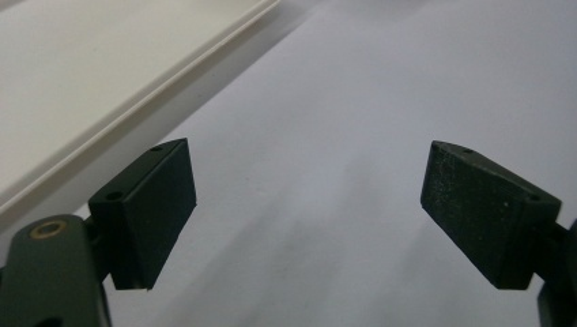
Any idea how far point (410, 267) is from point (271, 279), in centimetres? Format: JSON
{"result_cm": 5.8}
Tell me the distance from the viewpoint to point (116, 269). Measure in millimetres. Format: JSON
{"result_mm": 72}
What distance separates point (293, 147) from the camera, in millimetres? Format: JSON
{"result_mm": 156}
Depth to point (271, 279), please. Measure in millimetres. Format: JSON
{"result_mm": 121}
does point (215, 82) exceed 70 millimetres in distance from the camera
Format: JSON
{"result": true}
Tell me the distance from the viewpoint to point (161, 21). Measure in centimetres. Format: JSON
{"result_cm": 21.8}
